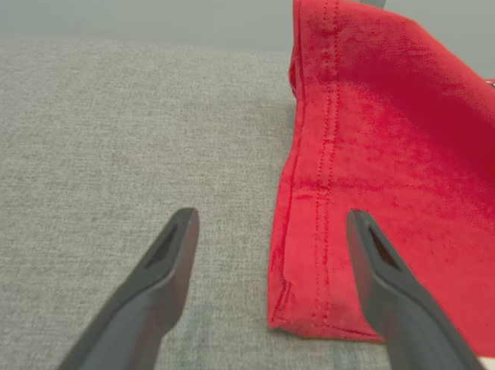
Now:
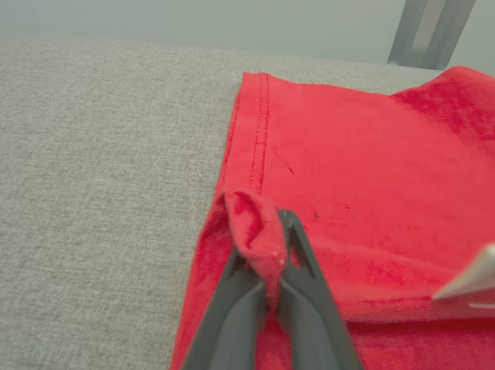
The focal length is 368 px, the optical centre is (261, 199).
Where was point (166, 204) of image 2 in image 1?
[79, 178]
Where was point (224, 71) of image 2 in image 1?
[139, 61]
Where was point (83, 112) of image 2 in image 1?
out of view
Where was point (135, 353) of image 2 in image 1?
[48, 307]
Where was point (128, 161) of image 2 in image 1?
[40, 142]
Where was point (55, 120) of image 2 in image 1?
out of view
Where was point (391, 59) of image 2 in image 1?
hidden
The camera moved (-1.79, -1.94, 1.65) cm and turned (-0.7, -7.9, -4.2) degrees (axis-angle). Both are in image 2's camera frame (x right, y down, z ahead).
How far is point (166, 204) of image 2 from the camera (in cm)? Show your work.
Match in image 1: (79, 178)
Lens distortion: small
With the camera's turn undone = (79, 178) rotated by (0.7, 7.9, 4.2) degrees = (140, 164)
Parallax in y = 164 - 204 = -40 px
Pixels from centre = 164 - 199 = -35 px
Depth = (focal length × move down - pixels from centre × move ahead) / parallax = (368 × (-1.94) - (-35) × 1.65) / (-40) = (-713.92 - (-57.75)) / (-40) = -656.17 / (-40) = 16.4 cm
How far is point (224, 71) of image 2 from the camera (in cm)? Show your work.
Match in image 1: (139, 61)
Lens distortion: small
With the camera's turn undone = (139, 61) rotated by (0.7, 7.9, 4.2) degrees = (203, 54)
Parallax in x = 203 - 224 = -21 px
Pixels from centre = 203 - 261 = -58 px
Depth = (focal length × move right - pixels from centre × move ahead) / parallax = (368 × (-1.79) - (-58) × 1.65) / (-21) = (-658.72 - (-95.7)) / (-21) = -563.02 / (-21) = 26.8 cm
